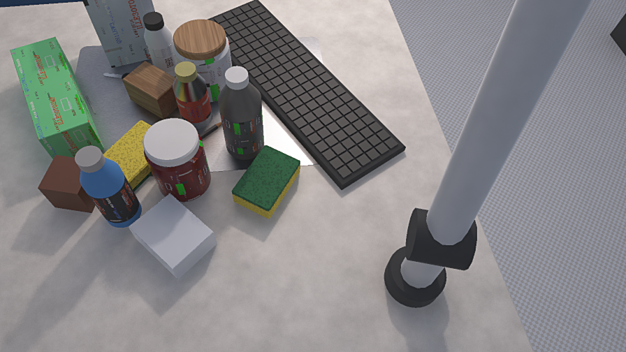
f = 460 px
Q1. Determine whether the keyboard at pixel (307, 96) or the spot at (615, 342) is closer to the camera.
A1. the keyboard at pixel (307, 96)

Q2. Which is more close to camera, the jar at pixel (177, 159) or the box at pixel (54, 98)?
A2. the jar

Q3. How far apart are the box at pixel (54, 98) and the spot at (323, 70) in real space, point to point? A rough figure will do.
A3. 42 cm

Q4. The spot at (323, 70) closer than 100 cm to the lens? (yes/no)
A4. yes

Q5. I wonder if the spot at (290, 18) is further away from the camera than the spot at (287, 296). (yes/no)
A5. yes

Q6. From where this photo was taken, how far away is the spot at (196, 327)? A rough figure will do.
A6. 58 cm

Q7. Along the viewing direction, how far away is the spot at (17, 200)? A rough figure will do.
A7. 67 cm

